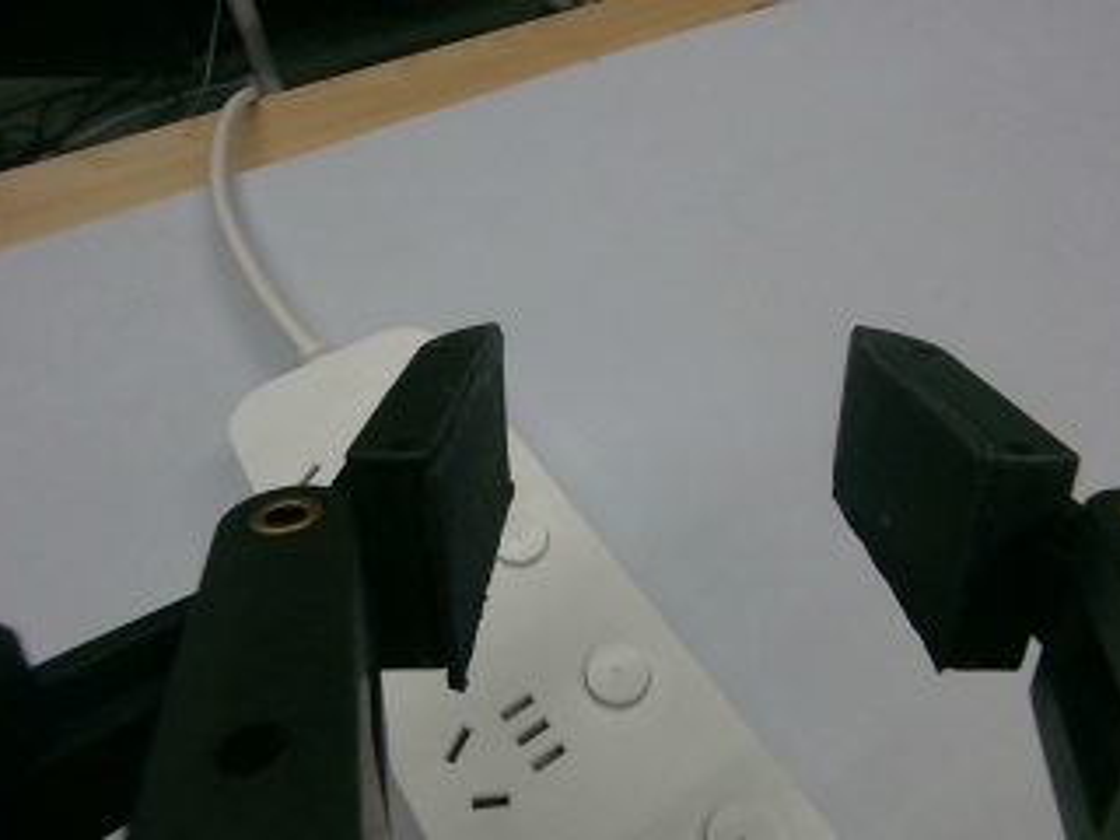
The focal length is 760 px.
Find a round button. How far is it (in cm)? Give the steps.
Position in the image: (617, 673)
Edges: (586, 675), (649, 675)
Apparent span = 649 - 586 = 63 px
True span ≈ 1.4 cm
Depth = focal length * true span / apparent span = 760 * 1.4 / 63 = 16.9 cm
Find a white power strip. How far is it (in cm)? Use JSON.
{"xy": [589, 743], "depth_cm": 16.2}
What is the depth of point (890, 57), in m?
0.435
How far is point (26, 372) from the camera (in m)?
0.274
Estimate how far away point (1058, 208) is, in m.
0.339
